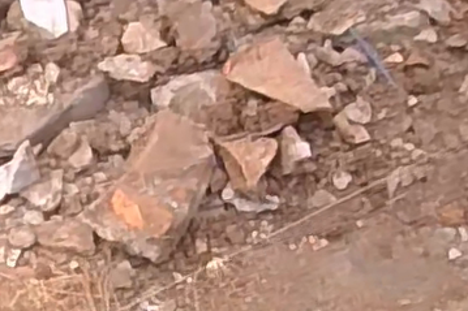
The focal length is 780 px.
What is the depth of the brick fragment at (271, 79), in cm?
135.3
